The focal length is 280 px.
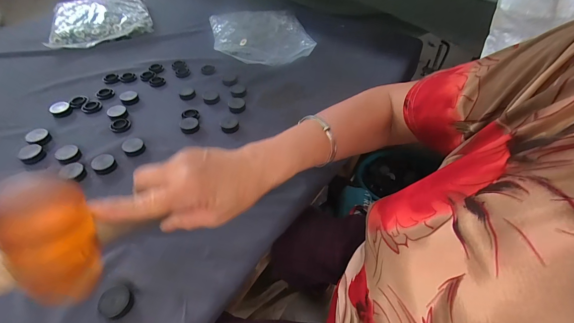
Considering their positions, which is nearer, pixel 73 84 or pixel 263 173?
pixel 263 173

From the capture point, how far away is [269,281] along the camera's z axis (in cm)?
67.7

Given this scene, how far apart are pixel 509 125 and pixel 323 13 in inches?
36.83

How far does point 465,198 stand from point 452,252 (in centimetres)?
4.3

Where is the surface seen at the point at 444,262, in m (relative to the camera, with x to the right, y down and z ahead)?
(0.113, 0.072, 0.203)

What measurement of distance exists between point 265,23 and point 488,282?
772 mm

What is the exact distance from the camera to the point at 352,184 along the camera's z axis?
0.917 meters

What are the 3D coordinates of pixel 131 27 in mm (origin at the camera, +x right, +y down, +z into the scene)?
(-406, -351, 737)

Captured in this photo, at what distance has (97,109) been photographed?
0.544 m

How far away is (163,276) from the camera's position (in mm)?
341

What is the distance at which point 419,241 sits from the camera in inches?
8.92

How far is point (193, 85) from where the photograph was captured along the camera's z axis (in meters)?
0.610

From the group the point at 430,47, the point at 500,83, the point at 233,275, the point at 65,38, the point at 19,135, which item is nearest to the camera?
the point at 500,83

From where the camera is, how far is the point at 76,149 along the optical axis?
0.460 m

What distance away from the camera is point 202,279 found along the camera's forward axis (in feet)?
1.133

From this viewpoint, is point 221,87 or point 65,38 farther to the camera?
point 65,38

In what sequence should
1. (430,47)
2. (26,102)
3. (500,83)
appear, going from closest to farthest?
1. (500,83)
2. (26,102)
3. (430,47)

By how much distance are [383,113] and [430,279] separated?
193 mm

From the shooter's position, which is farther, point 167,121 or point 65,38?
point 65,38

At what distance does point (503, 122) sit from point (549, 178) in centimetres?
7.0

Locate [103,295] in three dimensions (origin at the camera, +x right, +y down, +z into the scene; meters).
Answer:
(-0.207, 0.151, 0.317)

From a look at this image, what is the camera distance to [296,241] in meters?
0.462

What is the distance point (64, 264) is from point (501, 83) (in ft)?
1.222
